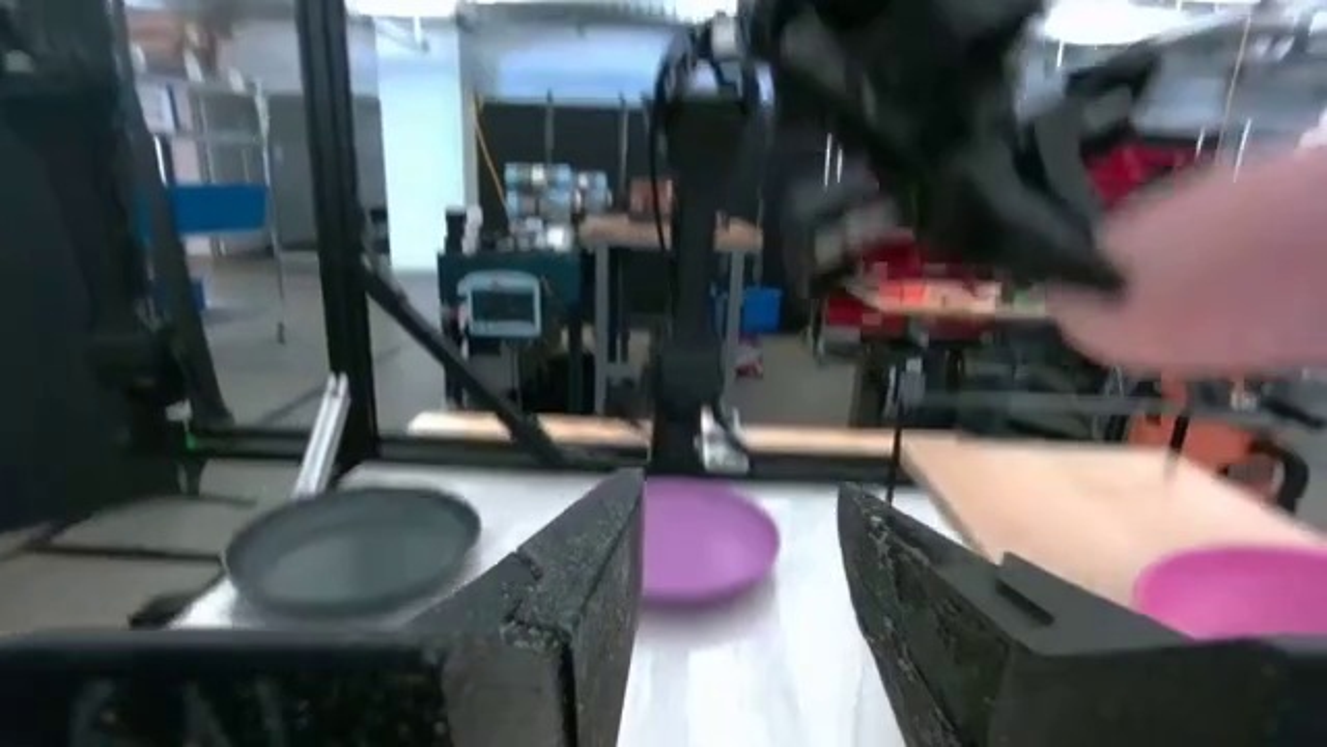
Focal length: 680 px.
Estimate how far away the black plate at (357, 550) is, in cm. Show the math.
Physical span: about 18.4 cm
Opposite edges: (224, 552), (467, 552)
Apparent span = 467 - 224 = 243 px
Distance from the camera = focal length * physical span / apparent span = 680 * 18.4 / 243 = 51.5 cm
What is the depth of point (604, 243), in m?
2.660
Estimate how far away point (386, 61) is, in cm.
448.8
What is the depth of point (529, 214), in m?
2.685
